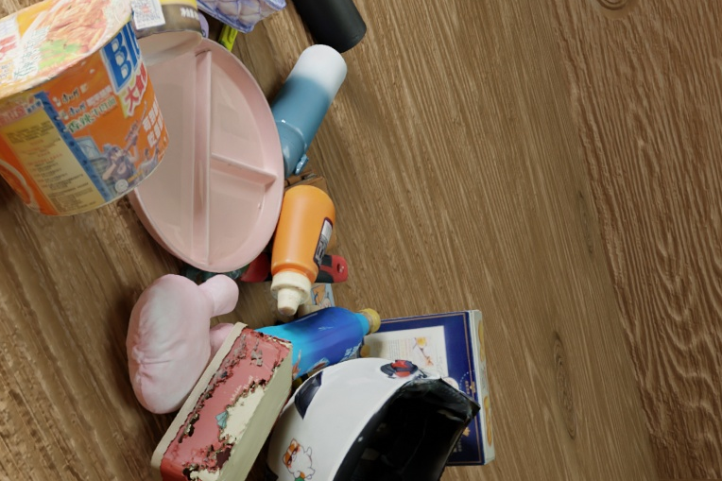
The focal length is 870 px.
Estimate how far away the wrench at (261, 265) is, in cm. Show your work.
Edge pixels: (181, 267), (347, 267)
Real size parallel to the image plane ≈ 17.9 cm
Apparent size = 347 - 181 = 166 px
Depth = focal length · real size / apparent size = 870 · 17.9 / 166 = 93.8 cm
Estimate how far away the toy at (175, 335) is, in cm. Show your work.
Edge pixels: (227, 276), (142, 406)
Real size parallel to the image plane ≈ 14.1 cm
Apparent size = √((227 - 142)² + (406 - 276)²) = 155 px
Depth = focal length · real size / apparent size = 870 · 14.1 / 155 = 79.1 cm
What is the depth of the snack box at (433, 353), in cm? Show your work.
Edge pixels: (451, 311), (450, 465)
Real size parallel to the image plane ≈ 18.8 cm
Apparent size = √((451 - 450)² + (465 - 311)²) = 154 px
Depth = focal length · real size / apparent size = 870 · 18.8 / 154 = 106.2 cm
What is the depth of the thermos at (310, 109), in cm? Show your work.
Edge pixels: (341, 56), (285, 177)
Real size parallel to the image plane ≈ 15.9 cm
Apparent size = √((341 - 285)² + (177 - 56)²) = 133 px
Depth = focal length · real size / apparent size = 870 · 15.9 / 133 = 104.0 cm
